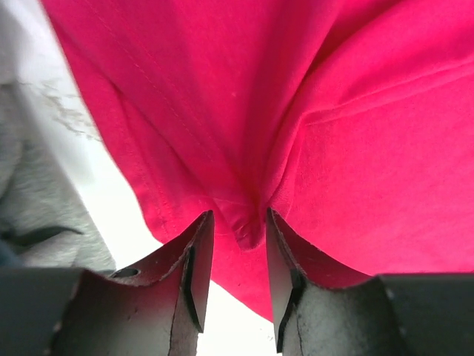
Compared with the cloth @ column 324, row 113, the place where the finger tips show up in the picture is lower.
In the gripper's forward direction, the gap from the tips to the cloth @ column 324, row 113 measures 1.5 inches.
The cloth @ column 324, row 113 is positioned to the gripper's right.
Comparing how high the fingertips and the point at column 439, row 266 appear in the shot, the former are higher.
